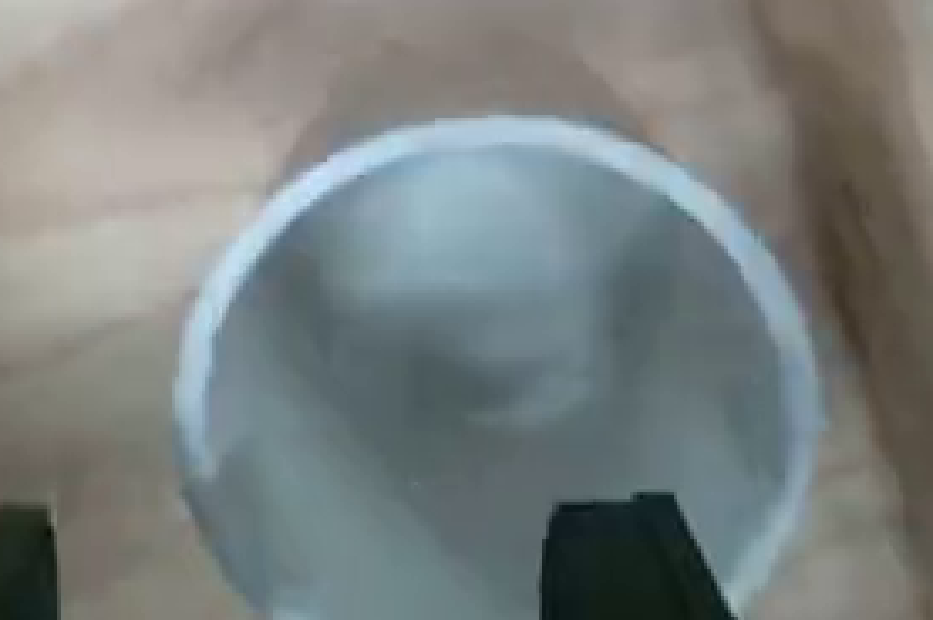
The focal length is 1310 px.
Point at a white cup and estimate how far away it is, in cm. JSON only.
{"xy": [483, 325], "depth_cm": 27.9}
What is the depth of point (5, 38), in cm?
26.8
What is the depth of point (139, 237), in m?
0.278
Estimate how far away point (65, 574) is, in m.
0.297
